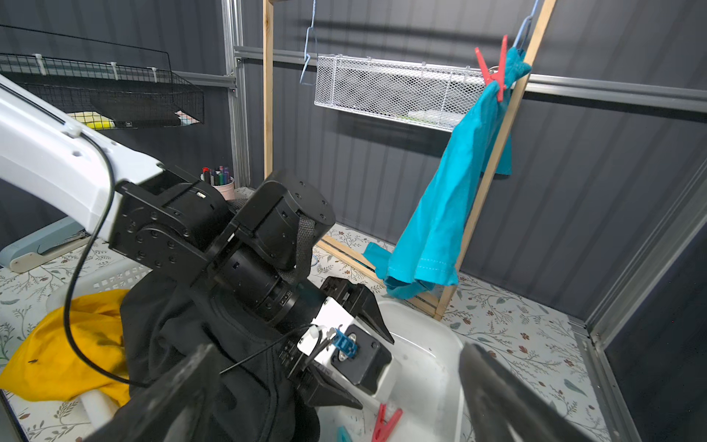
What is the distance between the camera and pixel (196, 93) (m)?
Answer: 0.79 meters
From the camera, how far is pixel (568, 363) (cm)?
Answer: 48 centimeters
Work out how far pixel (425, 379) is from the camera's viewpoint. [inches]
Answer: 16 inches
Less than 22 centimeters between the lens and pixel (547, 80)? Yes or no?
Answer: no
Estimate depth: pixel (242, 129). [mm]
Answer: 965 millimeters
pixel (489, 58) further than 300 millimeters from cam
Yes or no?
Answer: yes
